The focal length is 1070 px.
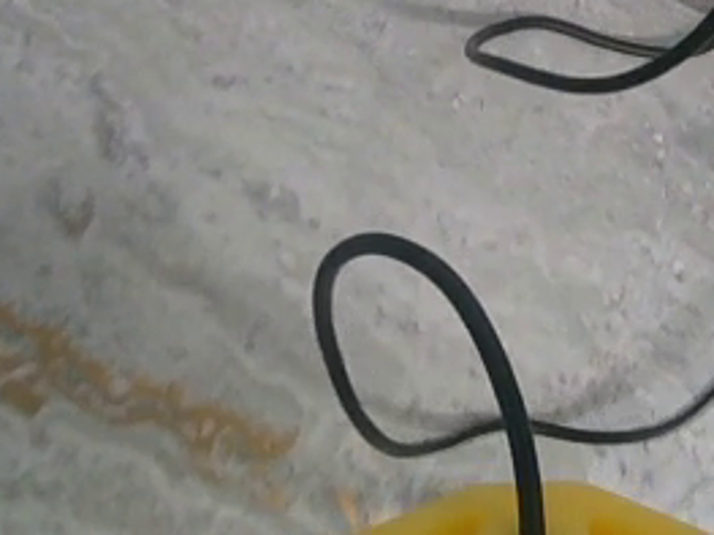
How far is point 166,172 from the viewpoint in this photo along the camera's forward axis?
5.26 inches

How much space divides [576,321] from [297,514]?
0.046 metres

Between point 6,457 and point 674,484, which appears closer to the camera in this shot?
point 6,457

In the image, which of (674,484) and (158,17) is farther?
(674,484)

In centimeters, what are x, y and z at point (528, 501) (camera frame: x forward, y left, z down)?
(8.6, -1.4, 1.8)

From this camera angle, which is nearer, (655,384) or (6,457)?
(6,457)

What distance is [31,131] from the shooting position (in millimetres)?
129

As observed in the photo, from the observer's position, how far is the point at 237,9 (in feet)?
0.446

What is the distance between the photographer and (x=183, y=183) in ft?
0.440

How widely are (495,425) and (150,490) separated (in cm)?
4.4

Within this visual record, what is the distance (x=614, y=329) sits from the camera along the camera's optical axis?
0.496 ft

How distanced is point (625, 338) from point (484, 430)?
0.025 meters

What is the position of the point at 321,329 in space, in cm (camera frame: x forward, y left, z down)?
(13.9, 0.4, 0.8)

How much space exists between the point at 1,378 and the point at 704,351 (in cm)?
9.5

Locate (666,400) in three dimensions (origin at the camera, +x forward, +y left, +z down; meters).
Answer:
(0.153, -0.045, 0.019)

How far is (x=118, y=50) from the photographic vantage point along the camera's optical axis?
13.2 cm

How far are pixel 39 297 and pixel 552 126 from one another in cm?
7.0

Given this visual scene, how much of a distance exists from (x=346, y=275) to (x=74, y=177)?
3.5cm

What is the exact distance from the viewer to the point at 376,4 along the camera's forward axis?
5.57 inches

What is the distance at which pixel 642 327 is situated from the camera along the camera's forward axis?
0.152 metres

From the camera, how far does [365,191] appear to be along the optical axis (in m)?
0.141
